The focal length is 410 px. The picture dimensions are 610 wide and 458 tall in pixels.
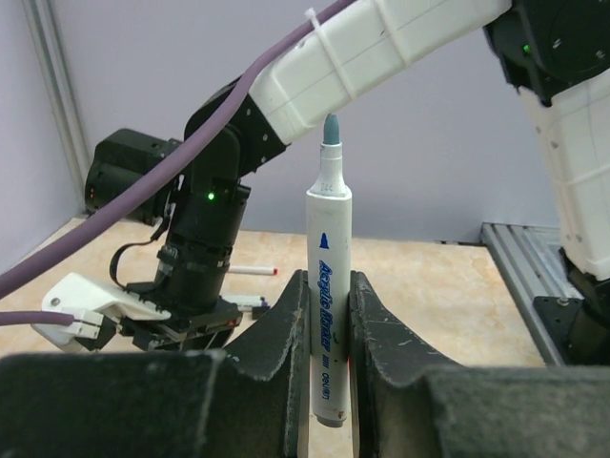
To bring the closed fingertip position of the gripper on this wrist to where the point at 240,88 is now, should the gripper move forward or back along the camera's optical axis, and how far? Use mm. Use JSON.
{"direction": "forward", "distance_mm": 136}

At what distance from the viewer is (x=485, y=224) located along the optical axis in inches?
28.65

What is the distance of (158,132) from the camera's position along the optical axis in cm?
72.2

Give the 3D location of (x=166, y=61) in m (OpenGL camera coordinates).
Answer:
(-0.218, 0.264, -0.662)

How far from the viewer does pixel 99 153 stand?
0.33 meters

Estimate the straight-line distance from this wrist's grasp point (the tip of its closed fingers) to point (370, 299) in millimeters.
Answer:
37

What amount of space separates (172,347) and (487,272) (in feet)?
1.51

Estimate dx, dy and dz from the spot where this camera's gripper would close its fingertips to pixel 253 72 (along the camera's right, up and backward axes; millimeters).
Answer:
(-45, 128, -140)

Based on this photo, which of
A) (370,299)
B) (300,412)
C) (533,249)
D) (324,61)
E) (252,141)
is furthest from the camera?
(533,249)

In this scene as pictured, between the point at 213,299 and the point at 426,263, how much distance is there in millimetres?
373

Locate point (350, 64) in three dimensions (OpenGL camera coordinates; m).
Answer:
(0.031, 0.113, -0.281)

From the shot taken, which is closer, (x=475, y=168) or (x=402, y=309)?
(x=402, y=309)

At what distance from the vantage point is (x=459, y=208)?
0.72 metres

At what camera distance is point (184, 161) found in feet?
0.89

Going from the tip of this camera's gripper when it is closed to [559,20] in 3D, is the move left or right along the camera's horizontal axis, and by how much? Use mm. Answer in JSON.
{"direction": "right", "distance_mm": 152}

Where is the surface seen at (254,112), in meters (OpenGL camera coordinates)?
(-0.036, 0.083, -0.294)

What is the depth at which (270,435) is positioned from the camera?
2.20 inches

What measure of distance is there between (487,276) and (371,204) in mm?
237

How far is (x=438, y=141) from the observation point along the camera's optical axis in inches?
26.38

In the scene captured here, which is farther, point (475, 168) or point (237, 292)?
point (475, 168)

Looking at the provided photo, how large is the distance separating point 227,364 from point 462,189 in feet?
2.39

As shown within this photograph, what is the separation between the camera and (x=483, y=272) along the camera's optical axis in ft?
1.98

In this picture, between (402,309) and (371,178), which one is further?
(371,178)

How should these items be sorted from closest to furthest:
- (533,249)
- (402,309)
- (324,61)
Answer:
(324,61) → (402,309) → (533,249)

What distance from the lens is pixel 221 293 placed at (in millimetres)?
555

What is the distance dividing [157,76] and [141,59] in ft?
0.11
